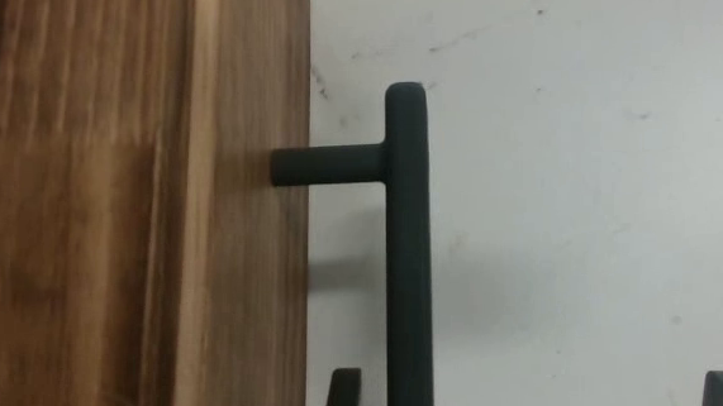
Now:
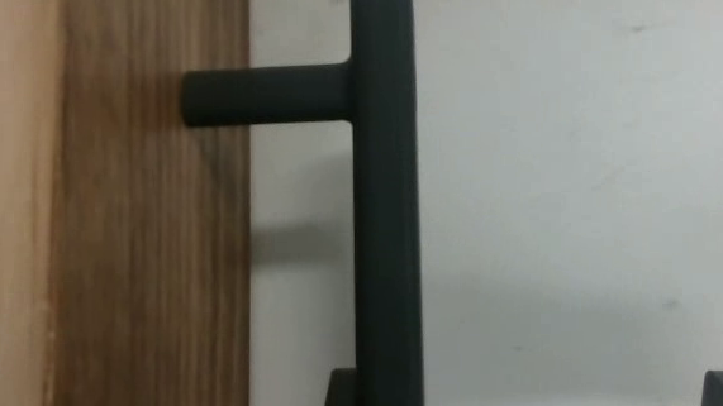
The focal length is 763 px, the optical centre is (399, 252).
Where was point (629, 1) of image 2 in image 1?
[641, 95]
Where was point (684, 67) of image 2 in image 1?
[682, 143]
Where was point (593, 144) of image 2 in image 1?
[615, 199]
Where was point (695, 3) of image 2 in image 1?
[690, 96]
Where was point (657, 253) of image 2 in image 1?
[665, 280]
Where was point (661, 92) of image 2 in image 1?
[665, 161]
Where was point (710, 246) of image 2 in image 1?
[705, 274]
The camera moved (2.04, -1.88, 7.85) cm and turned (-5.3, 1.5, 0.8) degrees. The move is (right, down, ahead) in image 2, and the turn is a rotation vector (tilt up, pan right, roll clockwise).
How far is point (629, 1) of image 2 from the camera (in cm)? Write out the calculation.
Same point in image 1: (641, 95)
Lens distortion: small
With the camera's turn undone = (641, 95) rotated by (5.3, -1.5, -0.8) degrees = (622, 18)
Parallax in y = 18 - 1 = 17 px
Pixels from centre = 18 - 252 = -234 px
Depth = (focal length * move down - pixels from centre * move ahead) / parallax = (763 * (-1.88) - (-234) * 7.85) / 17 = (-1434.44 - (-1836.9)) / 17 = 402.46 / 17 = 23.7 cm
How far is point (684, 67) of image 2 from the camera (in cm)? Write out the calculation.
Same point in image 1: (682, 143)
Lens distortion: small
With the camera's turn undone = (682, 143) rotated by (5.3, -1.5, -0.8) degrees = (662, 67)
Parallax in x = 662 - 684 = -22 px
Pixels from centre = 662 - 399 = 263 px
Depth = (focal length * move right - pixels from centre * move ahead) / parallax = (763 * 2.04 - 263 * 7.85) / (-22) = (1556.52 - 2064.55) / (-22) = -508.03 / (-22) = 23.1 cm
